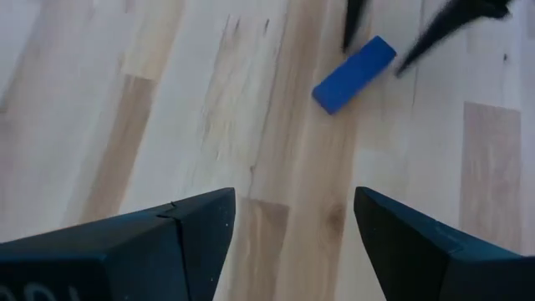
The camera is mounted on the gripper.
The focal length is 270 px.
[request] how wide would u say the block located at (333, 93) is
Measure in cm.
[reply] Looks like 2.6 centimetres.
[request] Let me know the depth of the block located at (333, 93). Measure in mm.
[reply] It's 220 millimetres away.
